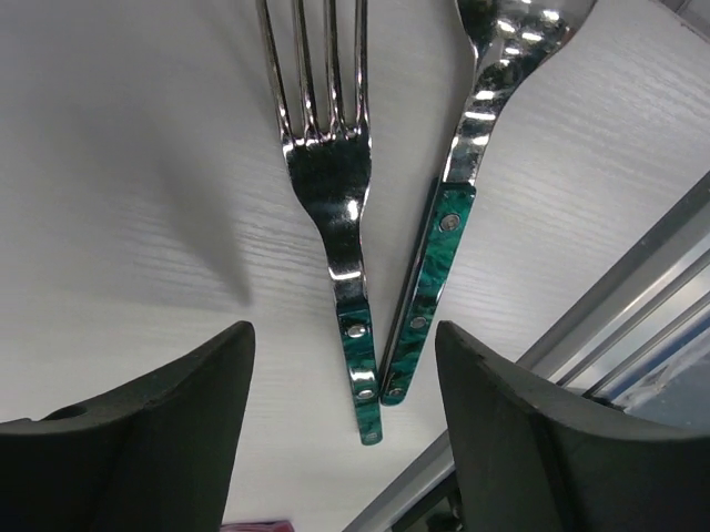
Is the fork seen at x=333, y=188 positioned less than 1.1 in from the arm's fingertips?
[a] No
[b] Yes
a
